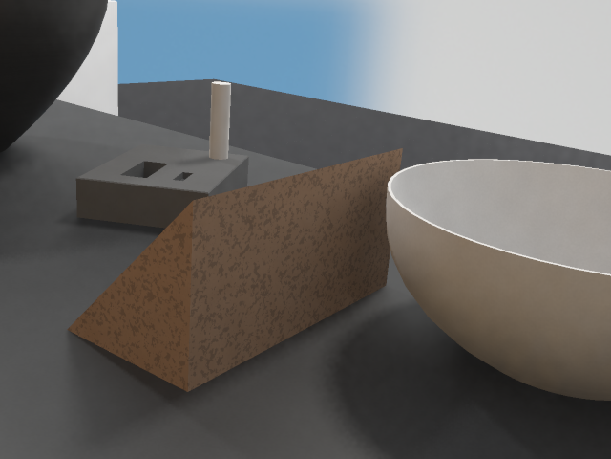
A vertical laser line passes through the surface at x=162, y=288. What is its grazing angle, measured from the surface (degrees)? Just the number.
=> 0
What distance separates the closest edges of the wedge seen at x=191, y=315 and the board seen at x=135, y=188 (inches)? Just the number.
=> 1.4
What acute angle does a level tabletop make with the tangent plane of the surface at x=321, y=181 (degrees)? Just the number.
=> 90
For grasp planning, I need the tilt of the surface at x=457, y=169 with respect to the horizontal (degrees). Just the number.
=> 89
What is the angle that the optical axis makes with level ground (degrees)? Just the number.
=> 18
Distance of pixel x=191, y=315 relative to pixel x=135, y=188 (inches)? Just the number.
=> 5.9
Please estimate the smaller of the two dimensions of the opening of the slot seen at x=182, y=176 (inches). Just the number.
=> 0.2
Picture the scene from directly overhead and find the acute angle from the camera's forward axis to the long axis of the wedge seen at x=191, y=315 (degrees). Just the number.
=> 35
